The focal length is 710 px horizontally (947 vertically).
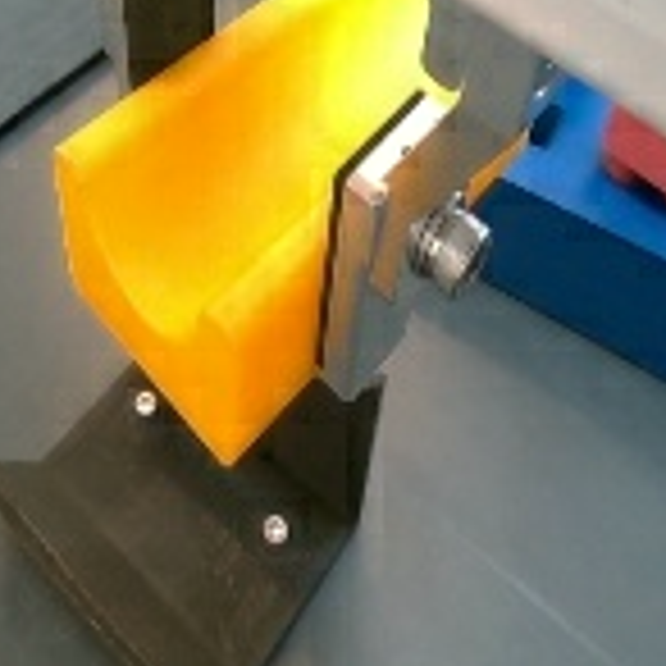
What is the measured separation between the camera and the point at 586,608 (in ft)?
0.982

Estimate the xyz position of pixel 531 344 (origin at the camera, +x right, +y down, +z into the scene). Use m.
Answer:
(0.096, 0.005, 0.371)

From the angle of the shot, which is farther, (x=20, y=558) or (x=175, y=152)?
(x=20, y=558)

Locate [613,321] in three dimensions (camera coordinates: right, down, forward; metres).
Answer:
(0.132, -0.003, 0.364)

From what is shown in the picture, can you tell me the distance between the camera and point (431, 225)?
0.391 ft

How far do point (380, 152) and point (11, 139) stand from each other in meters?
0.371

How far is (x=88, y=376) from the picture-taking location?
0.332 meters

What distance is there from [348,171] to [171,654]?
0.576ft

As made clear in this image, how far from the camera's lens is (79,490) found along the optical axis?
293 mm

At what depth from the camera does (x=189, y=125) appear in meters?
0.144

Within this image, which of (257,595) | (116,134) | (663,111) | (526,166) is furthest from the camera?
(526,166)

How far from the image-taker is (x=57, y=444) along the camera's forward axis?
0.999 feet

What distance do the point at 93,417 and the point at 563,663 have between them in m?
0.211

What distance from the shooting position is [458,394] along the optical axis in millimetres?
349

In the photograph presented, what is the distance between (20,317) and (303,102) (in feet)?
0.804

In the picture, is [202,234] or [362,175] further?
[202,234]

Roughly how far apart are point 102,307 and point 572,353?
0.280 m

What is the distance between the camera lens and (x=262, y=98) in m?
0.154

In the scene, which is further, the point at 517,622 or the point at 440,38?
the point at 517,622

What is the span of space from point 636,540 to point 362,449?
12.9 centimetres

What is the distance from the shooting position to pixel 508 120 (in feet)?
0.363

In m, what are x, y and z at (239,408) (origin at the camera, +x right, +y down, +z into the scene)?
(-0.017, 0.010, 0.126)

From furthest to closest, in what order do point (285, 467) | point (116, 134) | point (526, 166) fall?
point (526, 166) → point (285, 467) → point (116, 134)
